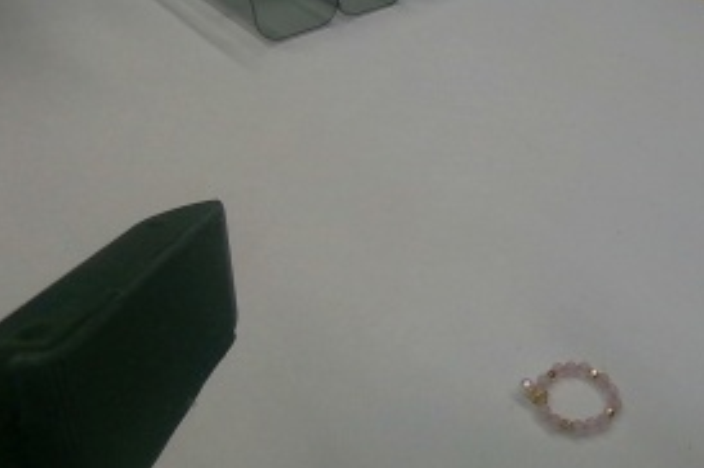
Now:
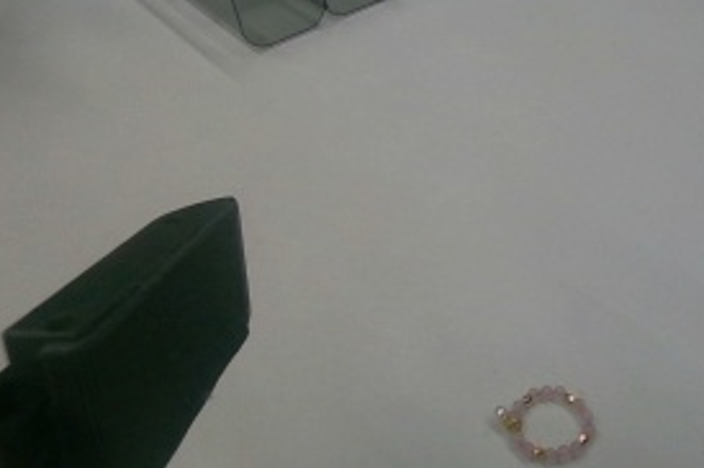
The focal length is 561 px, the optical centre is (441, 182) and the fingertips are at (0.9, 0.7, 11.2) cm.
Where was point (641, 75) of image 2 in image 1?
[647, 84]
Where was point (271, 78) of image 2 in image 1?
[283, 71]
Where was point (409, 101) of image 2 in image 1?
[422, 97]
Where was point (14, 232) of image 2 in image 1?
[16, 204]
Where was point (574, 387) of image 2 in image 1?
[597, 365]
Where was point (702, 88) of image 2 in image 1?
out of view
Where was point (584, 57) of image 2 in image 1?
[592, 65]
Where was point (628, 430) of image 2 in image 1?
[651, 408]
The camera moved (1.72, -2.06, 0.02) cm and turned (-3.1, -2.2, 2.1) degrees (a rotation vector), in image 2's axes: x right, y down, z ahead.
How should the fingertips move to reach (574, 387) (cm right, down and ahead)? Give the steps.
Match in image 1: (597, 365)
Lens distortion: small
Without the rotation = (597, 365) rotated by (3.1, 2.2, -2.1) degrees = (624, 328)
Shift in y = 328 - 387 = -59 px
Pixels from centre = 328 - 182 = 146 px
Depth = (focal length · move down - pixels from centre · move ahead) / shift = (561 · (-2.06) - 146 · 0.02) / (-59) = (-1155.66 - 2.92) / (-59) = -1158.58 / (-59) = 19.6 cm
Right of the camera = (x - centre x) · depth / focal length = (574 - 441) · 19.6 / 561 = 4.6 cm
Down from the camera = (y - centre y) · depth / focal length = (387 - 182) · 19.6 / 561 = 7.2 cm
Offset = (right, down, depth) - fingertips = (4.6, 7.2, 19.6) - (0.9, 0.7, 11.2) = (3.7, 6.5, 8.4) cm
Between the fingers? no
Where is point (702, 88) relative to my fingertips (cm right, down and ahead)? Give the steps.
Match in image 1: out of view, so can't triangulate
Depth ≈ 32.5 cm
Right of the camera ≈ 15.3 cm
Down from the camera ≈ -5.5 cm
Offset = (right, down, depth) - fingertips = (15.3, -5.5, 32.5) - (0.9, 0.7, 11.2) = (14.4, -6.2, 21.3) cm
Between the fingers? no
